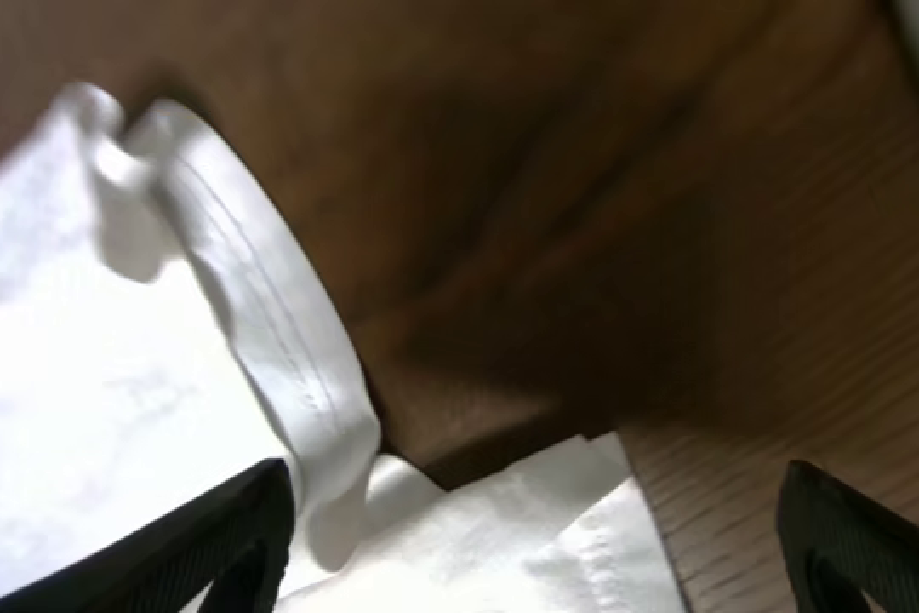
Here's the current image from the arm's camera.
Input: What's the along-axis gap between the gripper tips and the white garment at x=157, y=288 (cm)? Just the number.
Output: 8.1
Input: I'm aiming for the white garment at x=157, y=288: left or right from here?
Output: left
